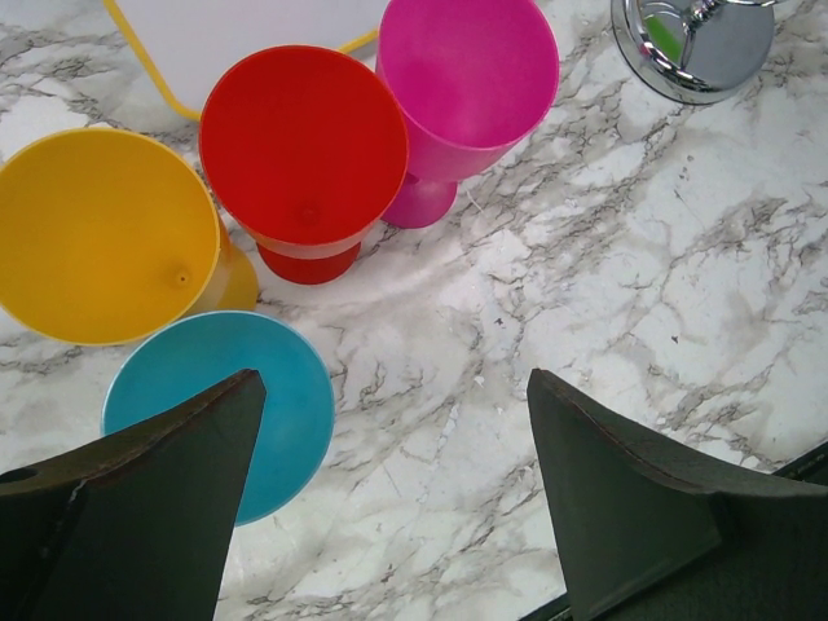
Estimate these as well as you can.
When the gripper slides sideways to push the yellow cup @ (117,249), which side of the gripper leads, right or left, from the camera's view?
left

Of the yellow cup @ (117,249) or the magenta cup @ (470,67), which would a left-moving sweep hit last?
the yellow cup

Annotating this image, I draw a line starting at the gripper and ending at the red cup @ (303,141). Does it head right or left?
left

If you edit the photo so the magenta cup @ (470,67) and the cyan cup @ (199,349) trade places, would the magenta cup @ (470,67) then be on the right or left of the cyan cup @ (199,349)?
left

Scanning the gripper right-to-left across the camera view, does it line up with the red cup @ (303,141) before or after crossing where it is now?
after

